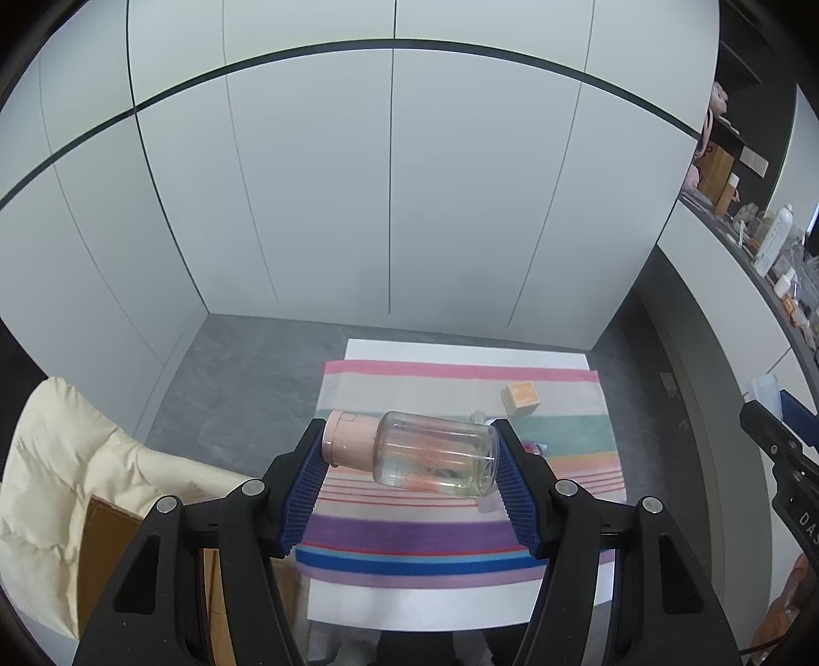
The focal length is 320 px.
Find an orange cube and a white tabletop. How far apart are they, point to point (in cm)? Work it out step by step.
Orange cube: pixel (521, 396), depth ≈ 53.6 cm
White tabletop: pixel (461, 610), depth ≈ 34.6 cm
Offset across the image ≈ 33.2 cm
Depth offset = 53.6 − 34.6 = 19.0 cm
Straight-line distance = √(offset across the image² + depth offset²) = √(33.2² + 19.0²) = 38.3 cm
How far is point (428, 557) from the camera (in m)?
0.40
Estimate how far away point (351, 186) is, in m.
0.82
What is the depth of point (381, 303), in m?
1.18
